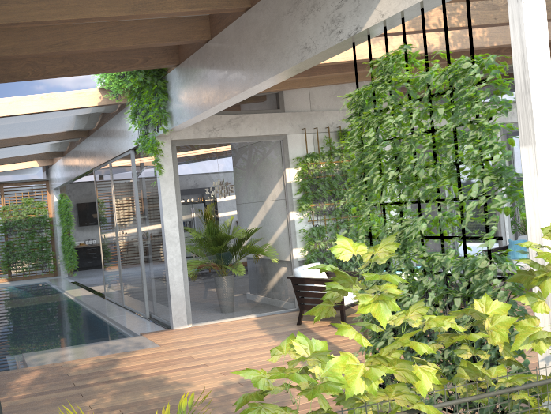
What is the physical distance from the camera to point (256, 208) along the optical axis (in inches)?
407

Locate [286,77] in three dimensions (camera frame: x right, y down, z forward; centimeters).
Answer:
(9, -113, 611)

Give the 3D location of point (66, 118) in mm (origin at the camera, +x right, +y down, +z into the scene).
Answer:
(-3912, -1665, 12936)

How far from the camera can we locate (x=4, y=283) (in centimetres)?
2105

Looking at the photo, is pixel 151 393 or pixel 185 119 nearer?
pixel 151 393

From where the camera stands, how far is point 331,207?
35.0ft

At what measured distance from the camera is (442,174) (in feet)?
13.6

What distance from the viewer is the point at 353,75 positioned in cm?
1046

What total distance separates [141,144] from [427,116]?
588cm

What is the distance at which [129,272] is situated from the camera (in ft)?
39.6

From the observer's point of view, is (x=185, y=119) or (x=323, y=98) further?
(x=323, y=98)

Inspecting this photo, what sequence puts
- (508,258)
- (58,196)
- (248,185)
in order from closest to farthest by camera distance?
(508,258) → (248,185) → (58,196)

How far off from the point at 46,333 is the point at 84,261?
510 inches

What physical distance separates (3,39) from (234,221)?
4.54 metres

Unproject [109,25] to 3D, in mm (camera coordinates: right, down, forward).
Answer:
(-1668, -1819, 6967)

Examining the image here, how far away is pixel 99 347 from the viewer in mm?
8859

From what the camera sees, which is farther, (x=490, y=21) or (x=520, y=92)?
(x=490, y=21)

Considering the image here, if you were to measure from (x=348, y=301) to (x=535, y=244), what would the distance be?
20.3 feet

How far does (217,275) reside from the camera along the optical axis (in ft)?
33.0

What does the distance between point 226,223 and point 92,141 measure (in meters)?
5.33

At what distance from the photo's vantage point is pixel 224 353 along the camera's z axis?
7824 millimetres

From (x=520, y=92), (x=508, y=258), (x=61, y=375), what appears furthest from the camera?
(x=61, y=375)

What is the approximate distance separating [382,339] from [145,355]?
4.11 metres
